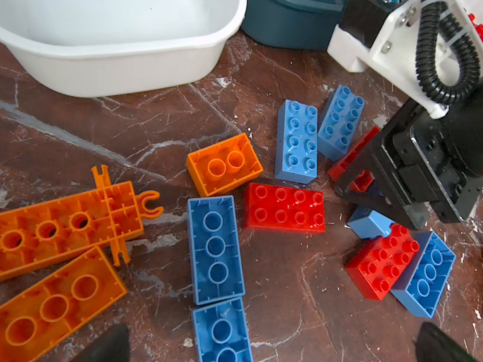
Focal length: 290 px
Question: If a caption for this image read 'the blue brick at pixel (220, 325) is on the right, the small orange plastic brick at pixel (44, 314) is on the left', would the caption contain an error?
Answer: no

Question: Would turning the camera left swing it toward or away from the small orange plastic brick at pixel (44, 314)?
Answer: toward

